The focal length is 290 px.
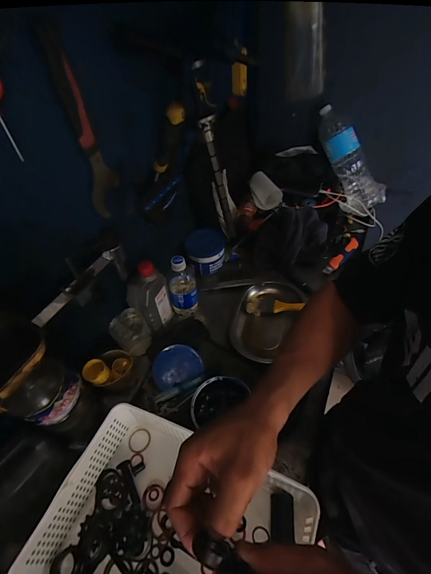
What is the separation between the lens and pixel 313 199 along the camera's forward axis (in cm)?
87.7

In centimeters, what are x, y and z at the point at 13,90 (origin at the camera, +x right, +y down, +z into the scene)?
(-21.9, -21.4, 31.9)

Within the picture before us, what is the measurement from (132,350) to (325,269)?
50.9 centimetres

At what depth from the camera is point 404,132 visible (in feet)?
3.055

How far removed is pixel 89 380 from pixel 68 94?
1.437ft

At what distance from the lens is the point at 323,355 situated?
0.355 metres

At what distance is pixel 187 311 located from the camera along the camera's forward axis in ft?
2.340

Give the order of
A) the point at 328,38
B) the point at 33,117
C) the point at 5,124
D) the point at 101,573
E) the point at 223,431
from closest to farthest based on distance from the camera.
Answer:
1. the point at 223,431
2. the point at 5,124
3. the point at 33,117
4. the point at 101,573
5. the point at 328,38

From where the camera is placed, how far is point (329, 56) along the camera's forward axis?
0.591 metres

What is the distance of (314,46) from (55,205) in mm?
561

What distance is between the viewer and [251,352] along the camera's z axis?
0.636 meters

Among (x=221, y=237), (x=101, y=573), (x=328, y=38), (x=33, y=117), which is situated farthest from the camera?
(x=221, y=237)

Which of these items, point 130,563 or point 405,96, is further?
point 405,96

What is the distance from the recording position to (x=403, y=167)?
3.132ft

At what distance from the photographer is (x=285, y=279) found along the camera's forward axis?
2.461 ft

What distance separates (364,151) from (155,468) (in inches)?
39.42

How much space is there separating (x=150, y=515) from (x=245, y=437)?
0.302m

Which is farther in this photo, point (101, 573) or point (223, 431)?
point (101, 573)

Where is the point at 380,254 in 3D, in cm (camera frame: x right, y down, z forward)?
(19.3, -3.9, 34.4)

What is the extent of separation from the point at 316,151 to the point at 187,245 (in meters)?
0.569

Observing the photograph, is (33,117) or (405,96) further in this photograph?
(405,96)

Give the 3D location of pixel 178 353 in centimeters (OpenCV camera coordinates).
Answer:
(-7.4, 13.5, 59.2)

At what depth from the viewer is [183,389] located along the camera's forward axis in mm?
563
